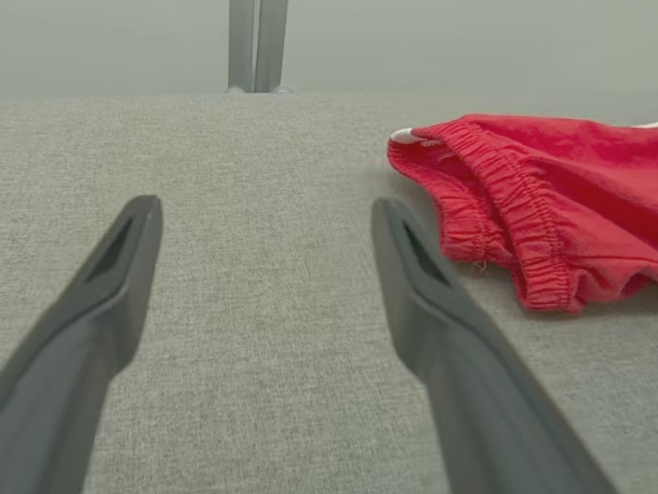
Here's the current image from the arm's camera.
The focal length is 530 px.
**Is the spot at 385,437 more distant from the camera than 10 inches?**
no

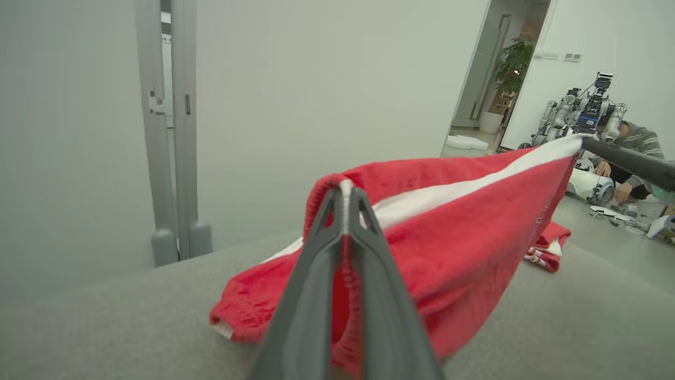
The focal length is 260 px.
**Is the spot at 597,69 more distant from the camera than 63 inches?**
yes

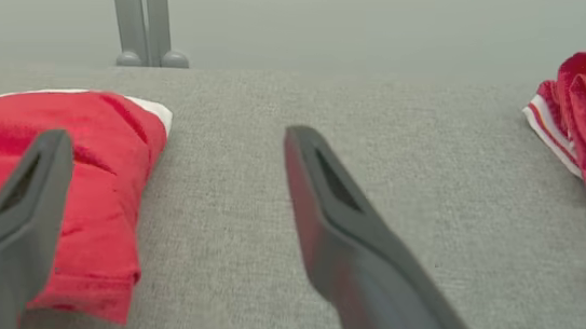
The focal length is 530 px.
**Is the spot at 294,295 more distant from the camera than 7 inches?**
yes

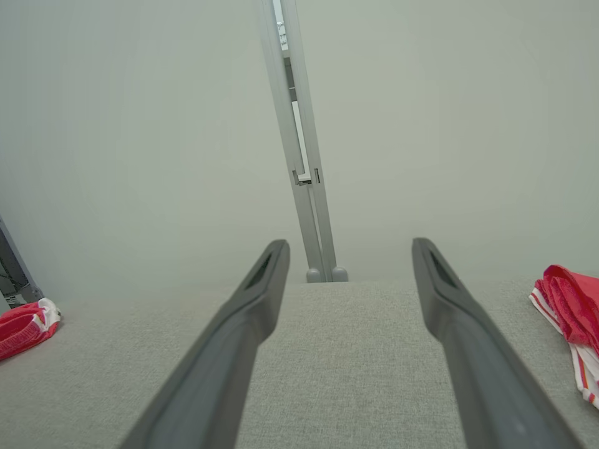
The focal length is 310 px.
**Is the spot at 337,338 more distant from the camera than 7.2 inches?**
yes

